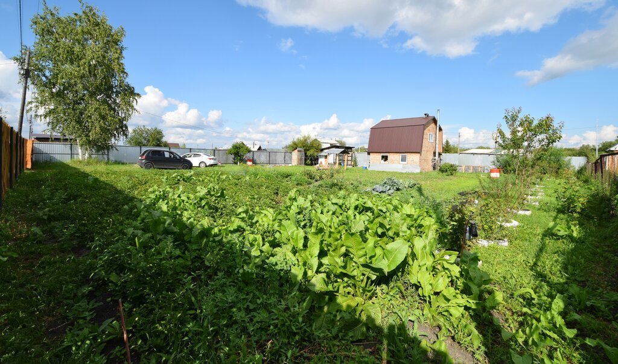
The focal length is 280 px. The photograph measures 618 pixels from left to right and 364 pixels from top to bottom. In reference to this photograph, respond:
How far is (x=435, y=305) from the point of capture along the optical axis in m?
2.84

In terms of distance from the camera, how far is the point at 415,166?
97.8 ft

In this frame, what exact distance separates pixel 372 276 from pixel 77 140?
24884mm

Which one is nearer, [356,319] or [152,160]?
[356,319]

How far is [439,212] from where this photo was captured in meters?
4.67

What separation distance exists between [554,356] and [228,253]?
303cm

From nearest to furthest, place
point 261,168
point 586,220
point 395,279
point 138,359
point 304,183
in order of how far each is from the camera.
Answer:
point 138,359 → point 395,279 → point 586,220 → point 304,183 → point 261,168

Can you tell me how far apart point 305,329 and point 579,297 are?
3.02 metres

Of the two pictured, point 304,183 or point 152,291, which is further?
point 304,183

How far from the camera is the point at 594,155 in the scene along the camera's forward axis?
35250 mm

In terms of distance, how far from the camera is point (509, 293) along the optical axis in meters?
3.37

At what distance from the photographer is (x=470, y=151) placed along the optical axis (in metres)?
59.7

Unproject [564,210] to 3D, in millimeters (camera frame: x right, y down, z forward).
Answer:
(6775, 768, 7555)

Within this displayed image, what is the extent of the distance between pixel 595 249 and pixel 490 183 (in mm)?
4481

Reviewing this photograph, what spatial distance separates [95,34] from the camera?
20.8 metres

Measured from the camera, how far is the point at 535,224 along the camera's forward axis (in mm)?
6449

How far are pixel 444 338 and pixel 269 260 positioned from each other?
178cm

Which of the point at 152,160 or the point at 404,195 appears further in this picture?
the point at 152,160

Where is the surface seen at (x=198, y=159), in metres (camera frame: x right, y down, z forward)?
(-10.16, -2.05, 26.16)

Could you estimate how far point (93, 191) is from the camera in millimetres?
6664

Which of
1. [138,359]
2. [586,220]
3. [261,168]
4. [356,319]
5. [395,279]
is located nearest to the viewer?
[138,359]

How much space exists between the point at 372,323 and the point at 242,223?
193cm

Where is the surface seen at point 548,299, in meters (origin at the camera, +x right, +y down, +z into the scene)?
(2.51, 1.23, 2.98)
